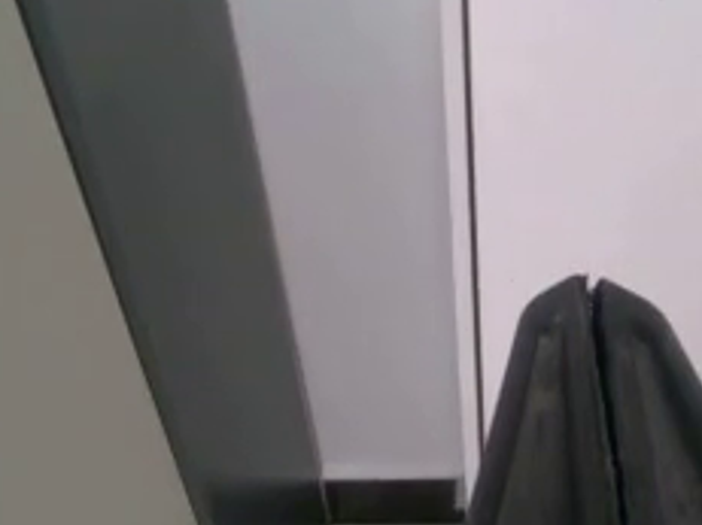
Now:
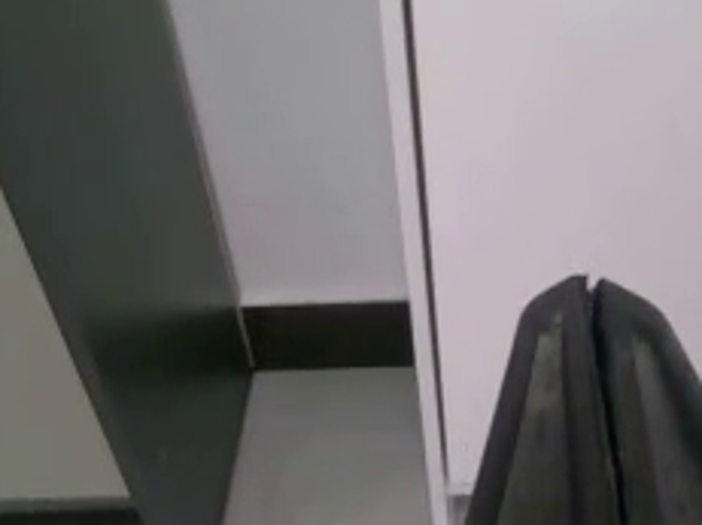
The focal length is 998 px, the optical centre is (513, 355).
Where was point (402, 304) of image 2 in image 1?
[455, 477]
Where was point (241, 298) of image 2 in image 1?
[323, 472]
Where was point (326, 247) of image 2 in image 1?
[394, 438]
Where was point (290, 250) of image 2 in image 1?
[364, 429]
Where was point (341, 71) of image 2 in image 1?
[414, 322]
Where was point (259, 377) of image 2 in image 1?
out of view
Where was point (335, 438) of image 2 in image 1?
out of view
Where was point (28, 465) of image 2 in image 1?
out of view
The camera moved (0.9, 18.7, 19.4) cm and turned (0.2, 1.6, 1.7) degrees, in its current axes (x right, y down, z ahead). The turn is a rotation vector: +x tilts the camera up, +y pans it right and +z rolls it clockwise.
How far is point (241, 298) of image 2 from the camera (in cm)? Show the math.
In image 1: (323, 472)
Lens distortion: small
Without the rotation = (323, 472) rotated by (-0.2, -1.6, -1.7) degrees = (298, 482)
Parallax in y = 482 - 298 = 184 px
Pixels from centre = 482 - 355 = 127 px
Depth = (focal length × move down - pixels from centre × move ahead) / parallax = (998 × 18.7 - 127 × 19.4) / 184 = (18662.6 - 2463.8) / 184 = 16198.8 / 184 = 88.0 cm
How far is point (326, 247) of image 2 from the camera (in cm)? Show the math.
In image 1: (394, 438)
Lens distortion: small
Without the rotation = (394, 438) rotated by (-0.2, -1.6, -1.7) degrees = (368, 446)
Parallax in y = 446 - 247 = 199 px
Pixels from centre = 446 - 355 = 91 px
Depth = (focal length × move down - pixels from centre × move ahead) / parallax = (998 × 18.7 - 91 × 19.4) / 199 = (18662.6 - 1765.4) / 199 = 16897.2 / 199 = 84.9 cm
